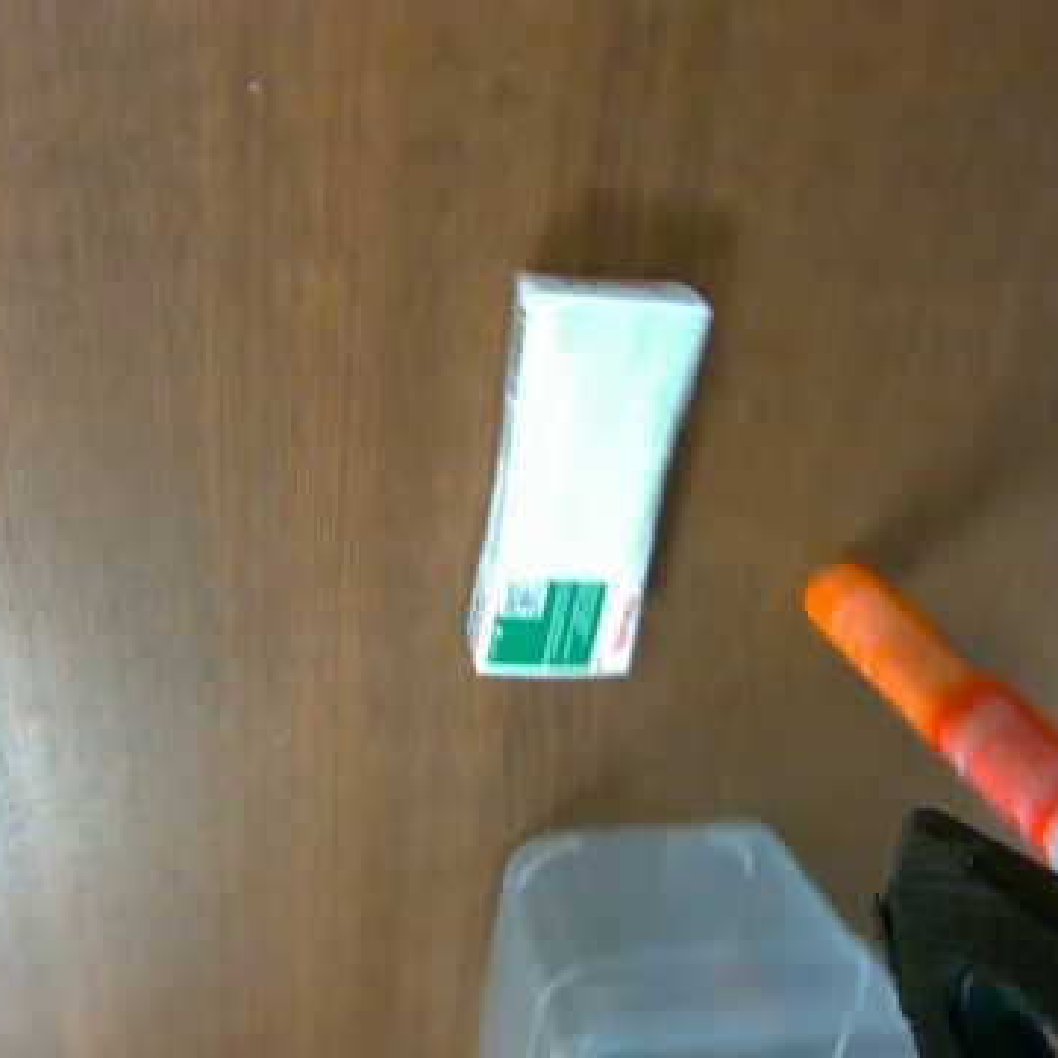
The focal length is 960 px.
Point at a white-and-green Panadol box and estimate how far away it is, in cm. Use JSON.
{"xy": [603, 336], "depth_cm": 25.7}
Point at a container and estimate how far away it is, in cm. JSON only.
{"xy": [677, 953], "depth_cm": 31.0}
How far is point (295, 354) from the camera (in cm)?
27.7
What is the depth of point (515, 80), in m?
0.255
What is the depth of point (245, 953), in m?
0.375
